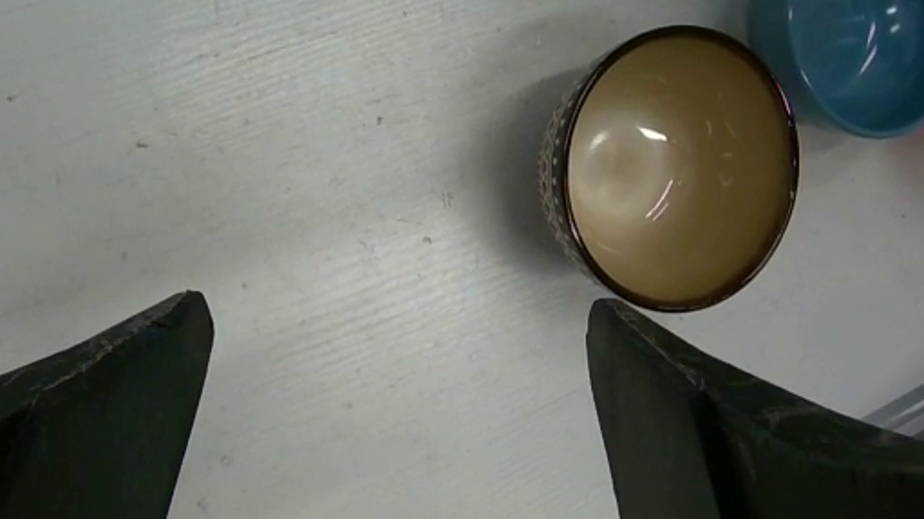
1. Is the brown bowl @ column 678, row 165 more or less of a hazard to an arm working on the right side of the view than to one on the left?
more
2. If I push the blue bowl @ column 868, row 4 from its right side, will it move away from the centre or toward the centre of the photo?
toward the centre
